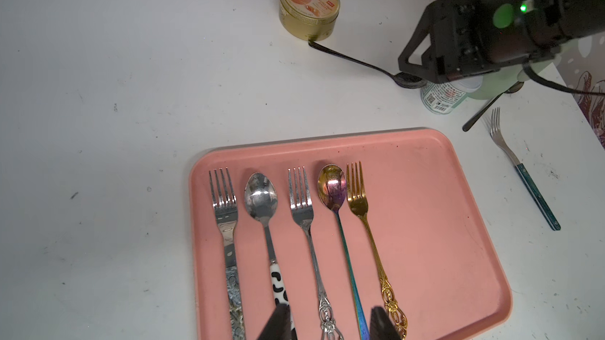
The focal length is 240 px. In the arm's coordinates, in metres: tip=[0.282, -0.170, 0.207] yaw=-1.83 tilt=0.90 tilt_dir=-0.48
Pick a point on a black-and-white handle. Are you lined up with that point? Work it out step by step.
Black-and-white handle: pixel (279, 288)
Spot straight below the gripper: (286, 297)
Gap right in the image ≈ -0.009 m
Gap up in the image ≈ 0.009 m
Image right, in the arm's axes = (cos(yaw), sin(yaw)) = (cos(-1.83), sin(-1.83)) = (-0.256, -0.967)
Image up, in the arm's axes = (-sin(yaw), cos(yaw)) = (0.967, -0.256)
Move = gap right × image right + gap up × image up = -0.009 × (-0.256, -0.967) + 0.009 × (0.967, -0.256) = (0.011, 0.006) m
Goal = tip + move = (0.282, -0.170) + (0.011, 0.006) = (0.293, -0.164) m
Length of the move = √(0.011² + 0.006²) = 0.013 m
Lined up (within 0.02 m)? 0.013 < 0.02, so yes
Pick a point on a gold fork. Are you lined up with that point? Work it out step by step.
Gold fork: pixel (358, 198)
Spot straight below the gripper: (286, 297)
Gap right in the image ≈ 0.088 m
Gap up in the image ≈ 0.113 m
Image right, in the arm's axes = (cos(yaw), sin(yaw)) = (cos(-1.83), sin(-1.83)) = (-0.256, -0.967)
Image up, in the arm's axes = (-sin(yaw), cos(yaw)) = (0.967, -0.256)
Move = gap right × image right + gap up × image up = 0.088 × (-0.256, -0.967) + 0.113 × (0.967, -0.256) = (0.087, -0.114) m
Goal = tip + move = (0.282, -0.170) + (0.087, -0.114) = (0.369, -0.284) m
Length of the move = √(0.087² + (-0.114)²) = 0.143 m
Lined up (within 0.02 m)? 0.143 ≥ 0.02, so no
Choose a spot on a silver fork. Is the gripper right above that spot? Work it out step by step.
Silver fork: pixel (301, 205)
Spot straight below the gripper: (286, 297)
Gap right in the image ≈ 0.011 m
Gap up in the image ≈ 0.099 m
Image right, in the arm's axes = (cos(yaw), sin(yaw)) = (cos(-1.83), sin(-1.83)) = (-0.256, -0.967)
Image up, in the arm's axes = (-sin(yaw), cos(yaw)) = (0.967, -0.256)
Move = gap right × image right + gap up × image up = 0.011 × (-0.256, -0.967) + 0.099 × (0.967, -0.256) = (0.093, -0.036) m
Goal = tip + move = (0.282, -0.170) + (0.093, -0.036) = (0.375, -0.206) m
Length of the move = √(0.093² + (-0.036)²) = 0.100 m
Lined up (within 0.02 m)? 0.100 ≥ 0.02, so no
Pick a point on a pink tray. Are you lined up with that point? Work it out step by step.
Pink tray: pixel (439, 228)
Spot straight below the gripper: (286, 297)
Gap right in the image ≈ 0.212 m
Gap up in the image ≈ 0.082 m
Image right, in the arm's axes = (cos(yaw), sin(yaw)) = (cos(-1.83), sin(-1.83)) = (-0.256, -0.967)
Image up, in the arm's axes = (-sin(yaw), cos(yaw)) = (0.967, -0.256)
Move = gap right × image right + gap up × image up = 0.212 × (-0.256, -0.967) + 0.082 × (0.967, -0.256) = (0.025, -0.226) m
Goal = tip + move = (0.282, -0.170) + (0.025, -0.226) = (0.307, -0.396) m
Length of the move = √(0.025² + (-0.226)²) = 0.227 m
Lined up (within 0.02 m)? 0.227 ≥ 0.02, so no
